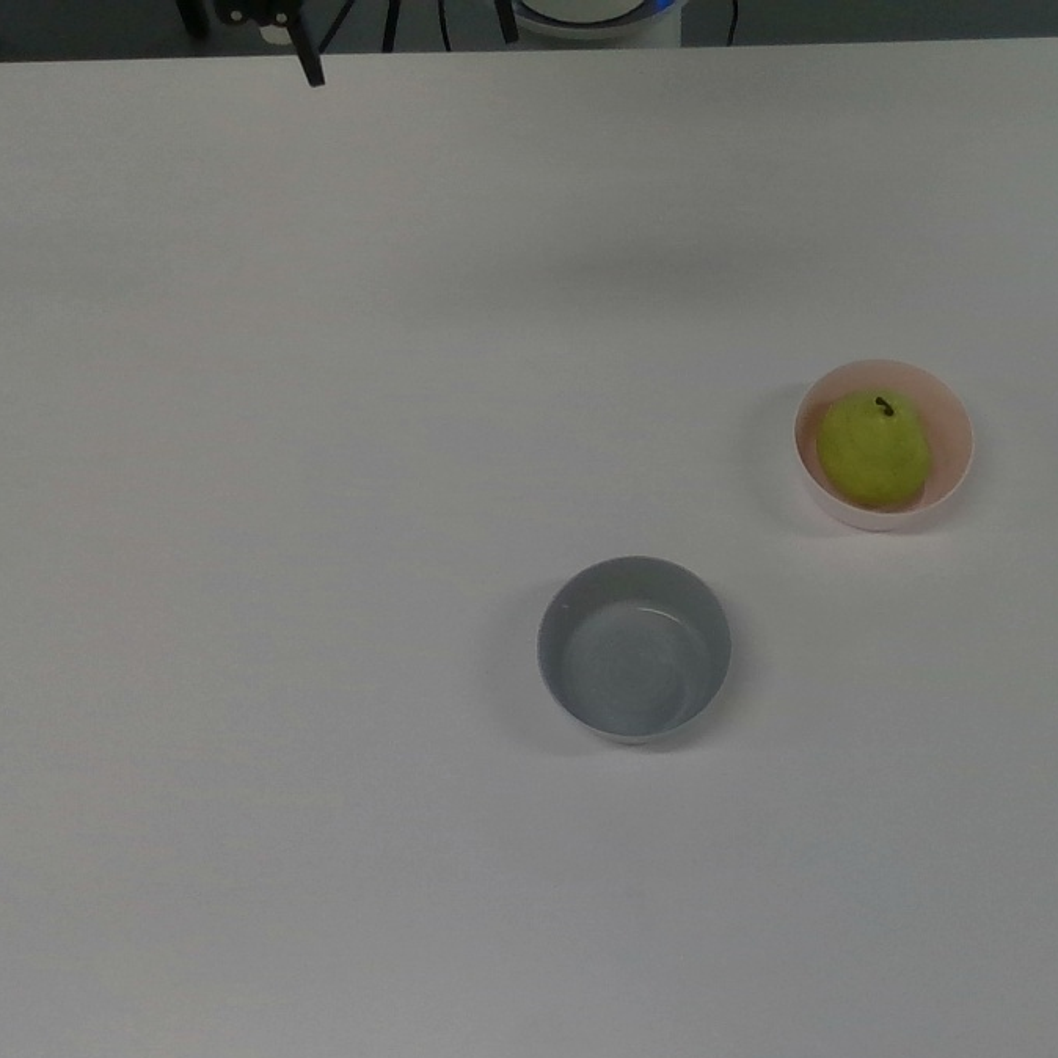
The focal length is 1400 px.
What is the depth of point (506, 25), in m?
0.650
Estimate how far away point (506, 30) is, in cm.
65.3
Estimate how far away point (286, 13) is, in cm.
61.3
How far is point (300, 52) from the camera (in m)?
0.634
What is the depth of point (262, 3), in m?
0.612
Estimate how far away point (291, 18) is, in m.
0.616
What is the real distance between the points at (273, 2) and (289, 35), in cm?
1.9
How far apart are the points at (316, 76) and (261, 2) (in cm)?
4.3
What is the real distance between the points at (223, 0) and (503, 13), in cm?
12.2
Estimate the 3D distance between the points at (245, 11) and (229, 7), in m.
0.007
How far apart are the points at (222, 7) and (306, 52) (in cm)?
4.3
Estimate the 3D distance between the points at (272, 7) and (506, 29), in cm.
10.5
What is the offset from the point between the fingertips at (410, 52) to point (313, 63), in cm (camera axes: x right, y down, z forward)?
-4.2, 1.1, -1.5
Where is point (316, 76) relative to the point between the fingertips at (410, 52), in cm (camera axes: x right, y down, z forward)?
-4.0, 1.6, -1.5
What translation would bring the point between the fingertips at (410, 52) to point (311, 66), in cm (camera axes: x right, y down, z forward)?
-4.1, 1.4, -2.0
